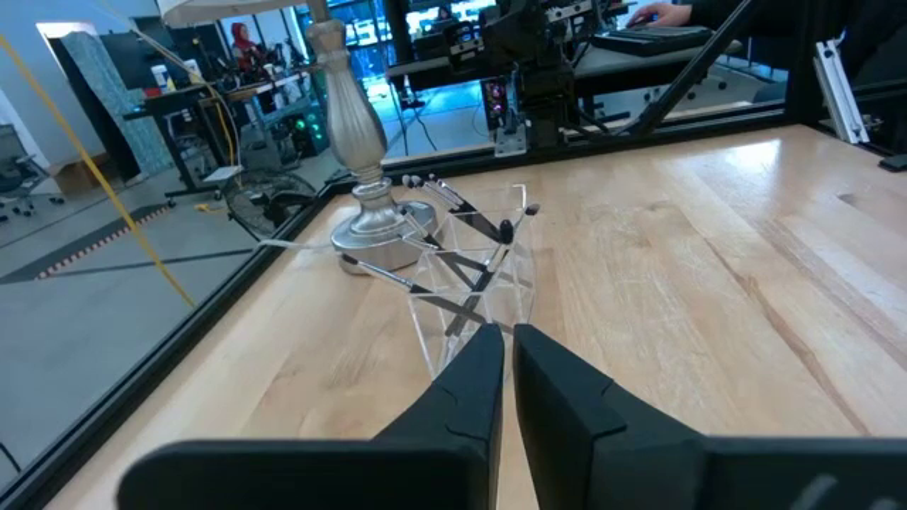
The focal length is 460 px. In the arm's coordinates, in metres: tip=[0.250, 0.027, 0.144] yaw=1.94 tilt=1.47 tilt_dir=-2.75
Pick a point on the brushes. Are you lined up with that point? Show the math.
Brushes: at (475, 225)
Spot straight below the gripper: below the picture
Gap right in the picture ≈ -0.013 m
Gap up in the picture ≈ 0.270 m
Picture right, in the arm's axes = (cos(yaw), sin(yaw)) = (cos(1.94), sin(1.94)) = (-0.361, 0.933)
Picture up, in the arm's axes = (-sin(yaw), cos(yaw)) = (-0.933, -0.361)
Move = gap right × picture right + gap up × picture up = -0.013 × (-0.361, 0.933) + 0.270 × (-0.933, -0.361) = (-0.247, -0.110) m
Target = tip + move = (0.250, 0.027) + (-0.247, -0.110) = (0.003, -0.083) m
Length of the move = √((-0.247)² + (-0.110)²) = 0.270 m
Lined up (within 0.02 m)? 0.270 ≥ 0.02, so no
